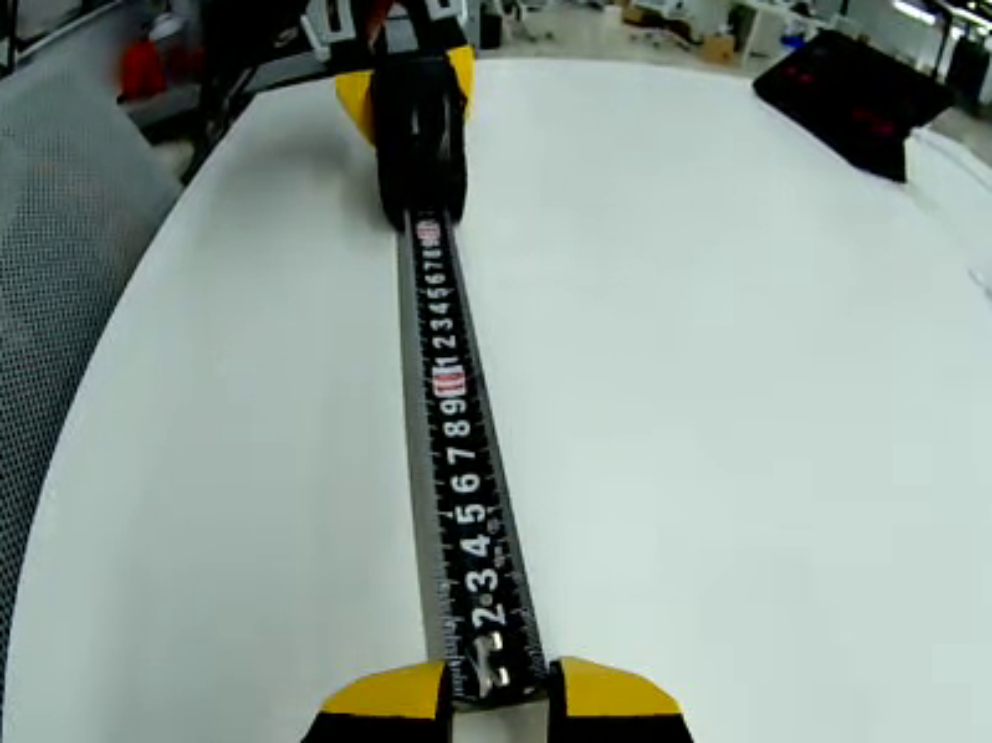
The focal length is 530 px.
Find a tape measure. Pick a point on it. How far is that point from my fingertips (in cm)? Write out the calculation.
Where the fingertips would meet: at (518, 641), depth ≈ 12.5 cm
Tape measure: at (471, 552), depth ≈ 13.7 cm
Ahead = object depth − fingertip depth = 13.7 − 12.5 = 1.2 cm
Right of the fingertips ≈ -1.3 cm
Down from the fingertips ≈ -2.1 cm
Total distance = √(ahead² + right² + down²) = √(1.2² + (-1.3)² + (-2.1)²) = 2.7 cm
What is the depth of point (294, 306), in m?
0.219
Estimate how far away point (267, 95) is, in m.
0.462
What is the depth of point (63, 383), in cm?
20.3
